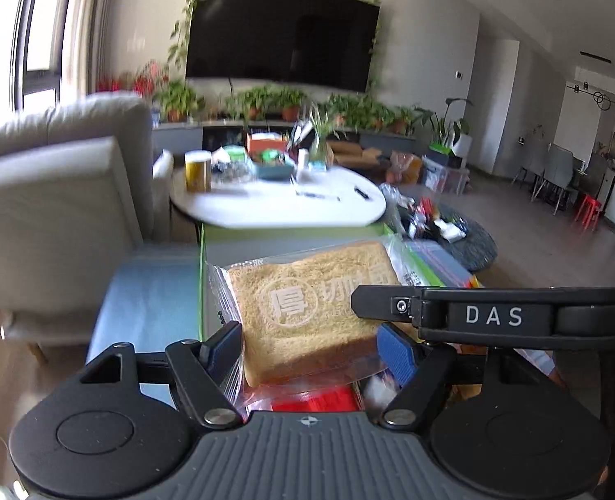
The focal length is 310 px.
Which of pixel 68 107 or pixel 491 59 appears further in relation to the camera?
pixel 491 59

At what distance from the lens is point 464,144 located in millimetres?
2867

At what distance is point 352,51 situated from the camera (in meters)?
2.30

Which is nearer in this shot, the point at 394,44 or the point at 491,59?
the point at 394,44

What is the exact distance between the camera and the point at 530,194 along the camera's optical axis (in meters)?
3.56

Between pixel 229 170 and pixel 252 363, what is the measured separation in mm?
1013

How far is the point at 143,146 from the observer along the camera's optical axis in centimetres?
49.9

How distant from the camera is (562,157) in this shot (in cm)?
281.2

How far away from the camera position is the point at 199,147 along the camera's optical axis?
7.037ft

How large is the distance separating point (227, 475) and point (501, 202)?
12.059 feet

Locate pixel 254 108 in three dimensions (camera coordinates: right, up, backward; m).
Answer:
(-0.405, 1.091, -2.177)

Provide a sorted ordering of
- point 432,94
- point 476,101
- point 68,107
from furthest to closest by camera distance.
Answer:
point 476,101 > point 432,94 > point 68,107

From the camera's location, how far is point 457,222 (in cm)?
114.7

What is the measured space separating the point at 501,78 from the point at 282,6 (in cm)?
318.4

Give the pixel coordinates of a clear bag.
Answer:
(309, 305)

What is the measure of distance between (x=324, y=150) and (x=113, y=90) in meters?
1.73

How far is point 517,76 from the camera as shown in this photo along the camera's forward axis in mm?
3026

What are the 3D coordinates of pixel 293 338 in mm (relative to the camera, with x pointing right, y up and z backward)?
(-6, -40, -136)
